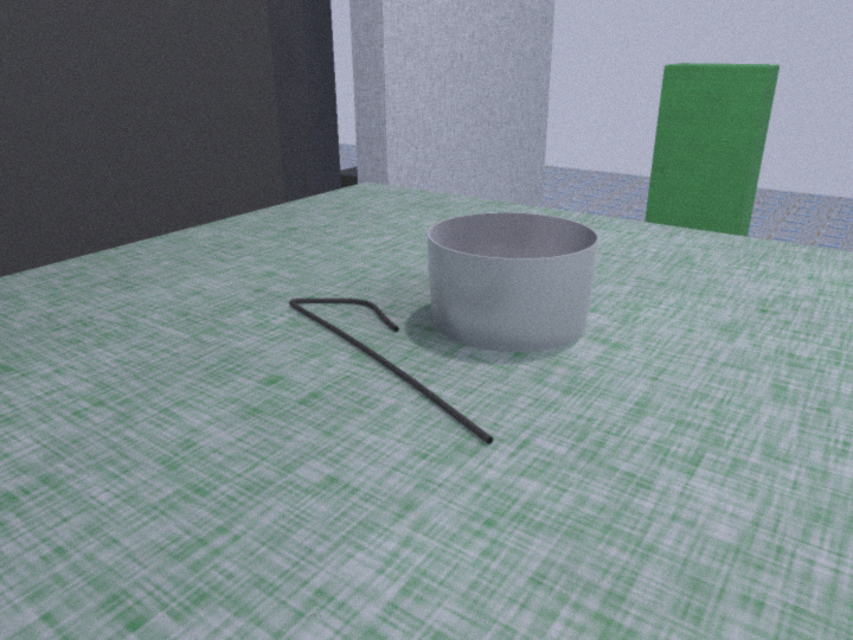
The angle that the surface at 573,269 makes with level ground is 89°.
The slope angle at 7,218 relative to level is 90°.
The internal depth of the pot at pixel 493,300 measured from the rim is 5.0 cm.
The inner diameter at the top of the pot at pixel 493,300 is 9.8 cm.
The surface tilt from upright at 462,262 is 0°.
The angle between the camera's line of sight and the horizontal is 23°.
